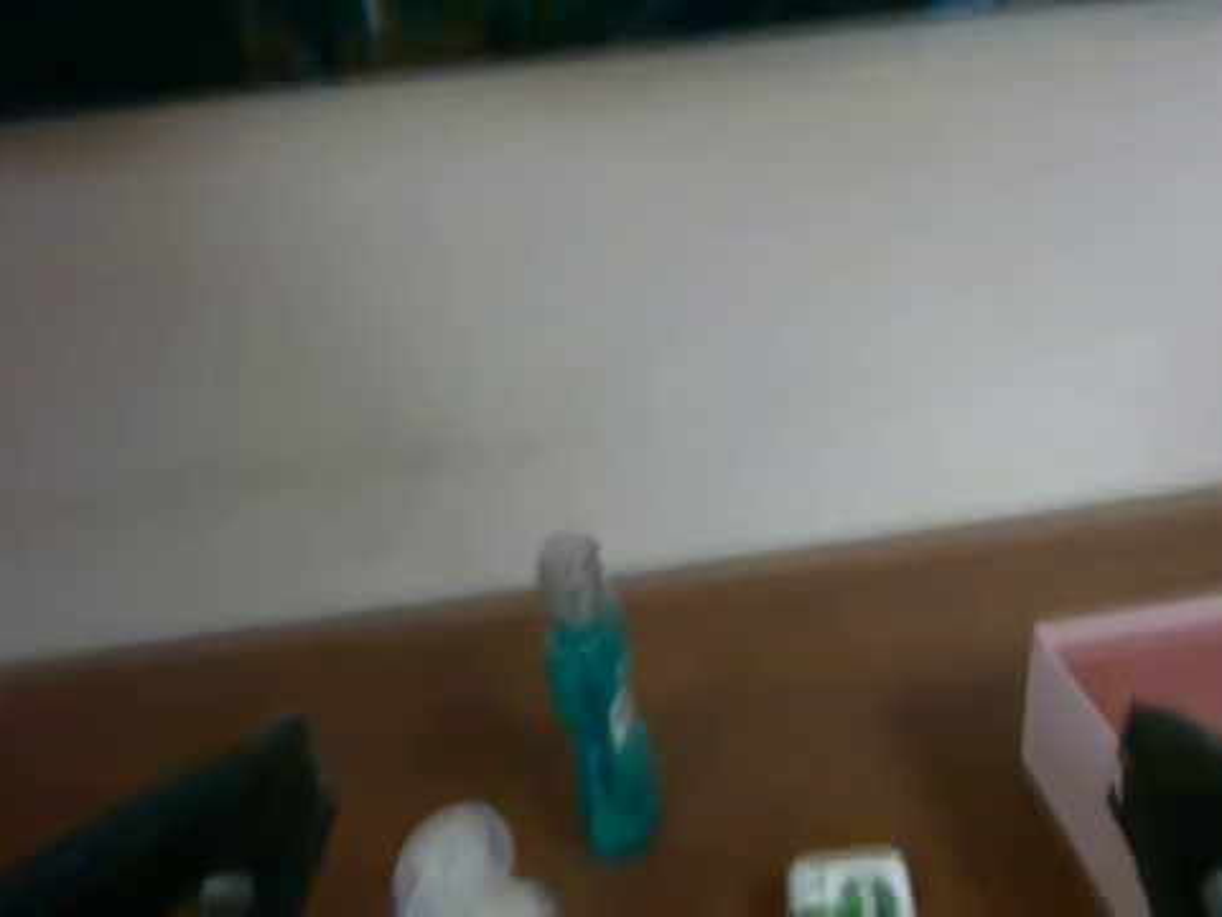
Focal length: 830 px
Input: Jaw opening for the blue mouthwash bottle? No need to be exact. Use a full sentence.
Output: A gripper closing on the blue mouthwash bottle needs an opening of about 4 cm.
